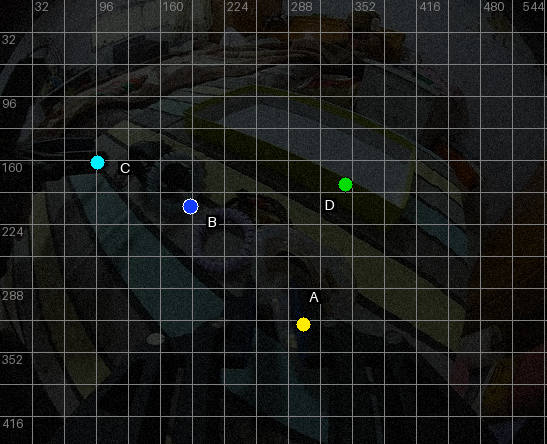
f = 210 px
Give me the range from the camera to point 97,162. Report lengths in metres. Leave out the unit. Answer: 0.119
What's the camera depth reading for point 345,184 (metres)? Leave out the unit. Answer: 0.164
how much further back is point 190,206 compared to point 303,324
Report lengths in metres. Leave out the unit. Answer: 0.100
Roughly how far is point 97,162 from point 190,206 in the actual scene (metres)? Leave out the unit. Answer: 0.096
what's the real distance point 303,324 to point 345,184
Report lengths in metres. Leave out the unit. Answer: 0.124
